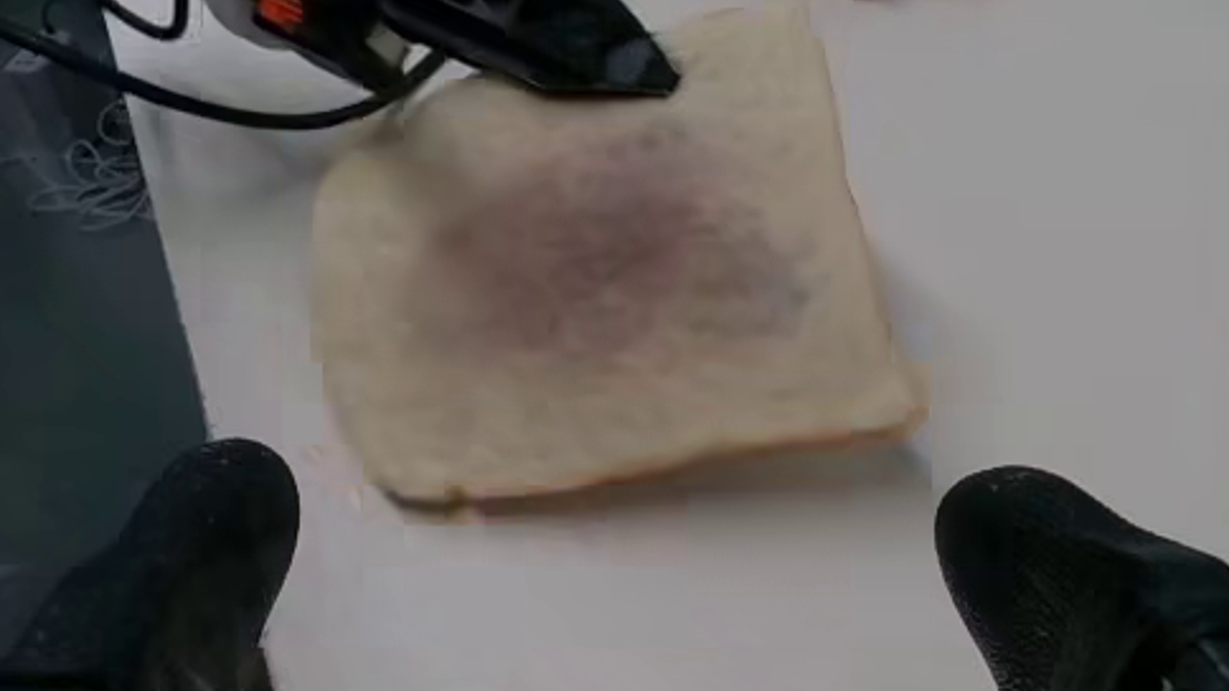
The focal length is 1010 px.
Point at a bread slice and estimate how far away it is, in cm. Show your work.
Position in the image: (572, 293)
Opposite edges: (319, 354), (857, 212)
Size in pixels = sqrt((857 - 319)**2 + (354 - 212)**2) = 556 px
True size ~ 14.4 cm
Distance from the camera = focal length * true size / size in pixels = 1010 * 14.4 / 556 = 26.2 cm
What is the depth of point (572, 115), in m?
0.251
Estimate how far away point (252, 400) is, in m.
0.273
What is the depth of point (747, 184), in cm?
23.6
